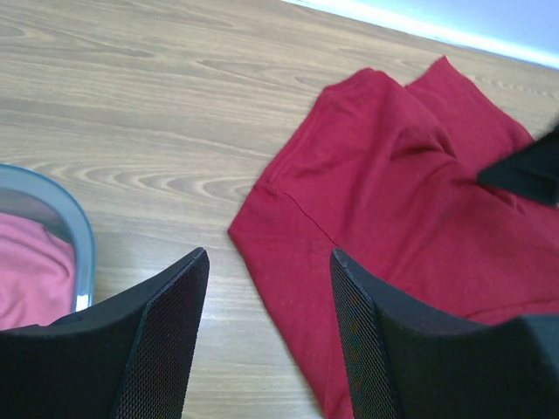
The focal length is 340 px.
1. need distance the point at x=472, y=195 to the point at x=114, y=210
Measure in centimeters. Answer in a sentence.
The point at x=114, y=210 lies at a distance from the point at x=472, y=195 of about 41.0 cm.
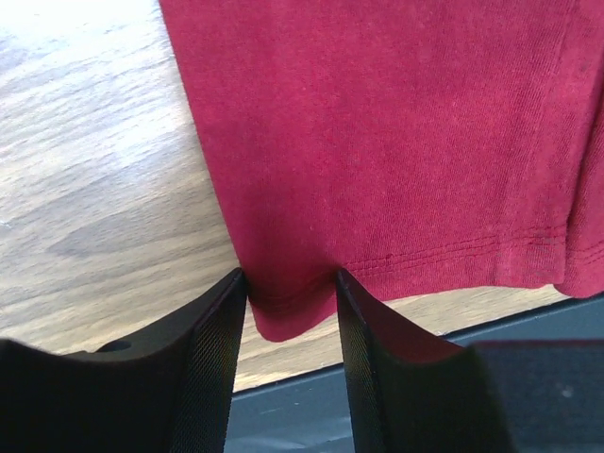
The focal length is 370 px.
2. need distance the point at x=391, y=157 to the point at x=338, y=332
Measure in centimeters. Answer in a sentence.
The point at x=338, y=332 lies at a distance from the point at x=391, y=157 of about 9.2 cm.
